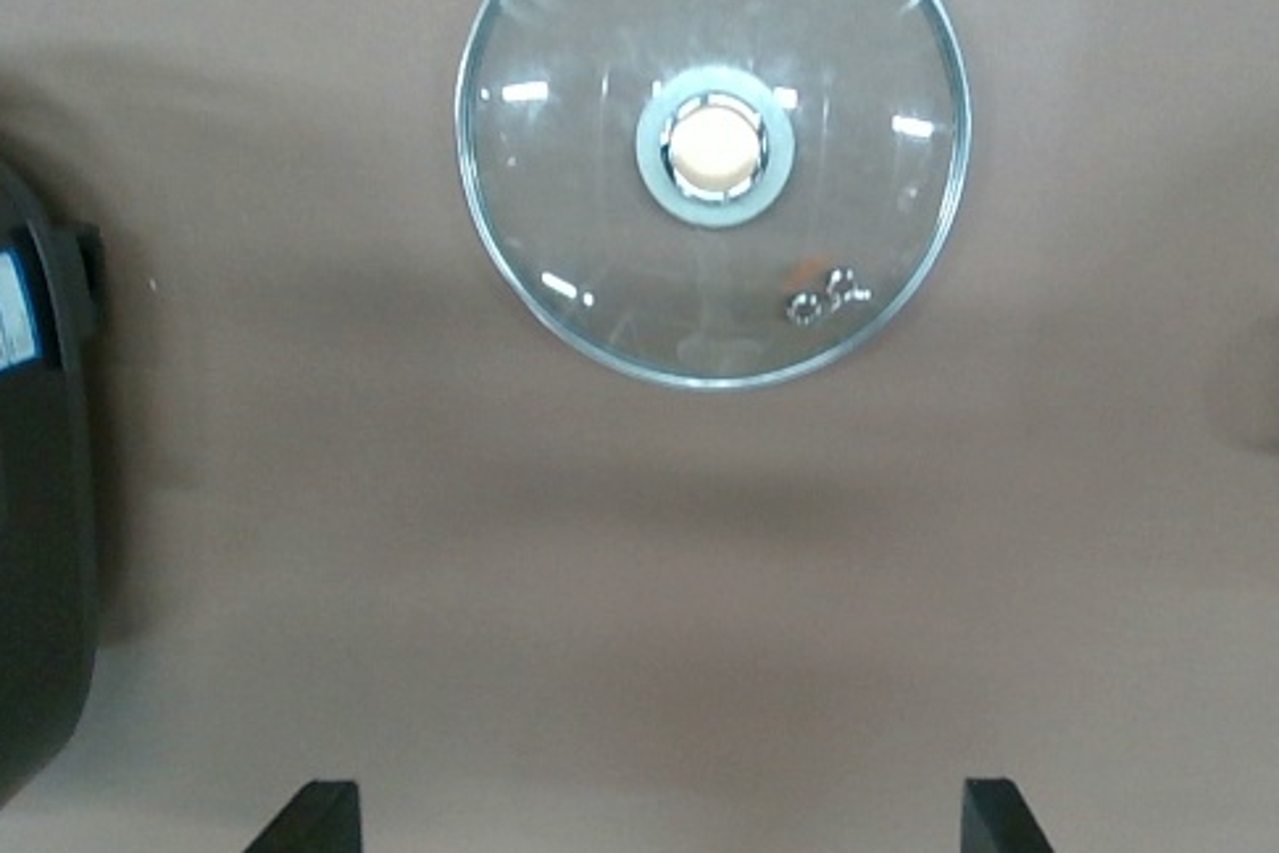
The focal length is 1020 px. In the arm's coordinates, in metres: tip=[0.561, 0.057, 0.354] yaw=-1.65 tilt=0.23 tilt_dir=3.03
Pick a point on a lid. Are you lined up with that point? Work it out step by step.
Lid: at (711, 122)
Spot straight below the gripper: (712, 316)
Gap right in the picture ≈ 0.003 m
Gap up in the picture ≈ 0.093 m
Picture right, in the arm's axes = (cos(yaw), sin(yaw)) = (cos(-1.65), sin(-1.65)) = (-0.079, -0.997)
Picture up, in the arm's axes = (-sin(yaw), cos(yaw)) = (0.997, -0.079)
Move = gap right × picture right + gap up × picture up = 0.003 × (-0.079, -0.997) + 0.093 × (0.997, -0.079) = (0.092, -0.010) m
Target = tip + move = (0.561, 0.057) + (0.092, -0.010) = (0.653, 0.047) m
Distance to move = √(0.092² + (-0.010)²) = 0.093 m
Lined up (within 0.02 m)? 0.093 ≥ 0.02, so no
